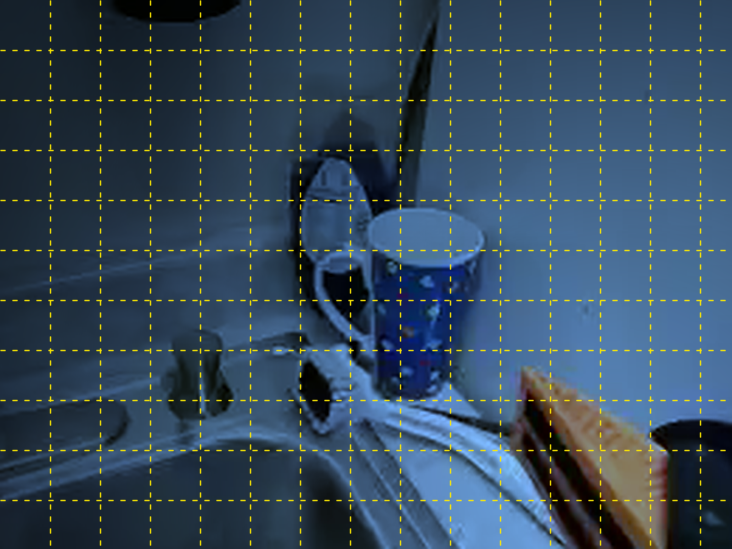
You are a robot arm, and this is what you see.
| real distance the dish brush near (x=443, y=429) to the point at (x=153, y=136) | 32.9 cm |
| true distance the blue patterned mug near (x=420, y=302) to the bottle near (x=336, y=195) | 11.3 cm |
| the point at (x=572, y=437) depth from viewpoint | 16.1 cm |
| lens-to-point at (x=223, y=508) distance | 55.0 cm |
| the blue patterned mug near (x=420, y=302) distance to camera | 52.7 cm |
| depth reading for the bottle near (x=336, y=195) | 56.1 cm |
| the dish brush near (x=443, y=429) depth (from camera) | 53.7 cm |
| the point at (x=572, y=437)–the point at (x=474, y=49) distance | 41.4 cm |
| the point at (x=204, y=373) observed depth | 53.9 cm |
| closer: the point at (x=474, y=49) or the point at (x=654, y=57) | the point at (x=654, y=57) |
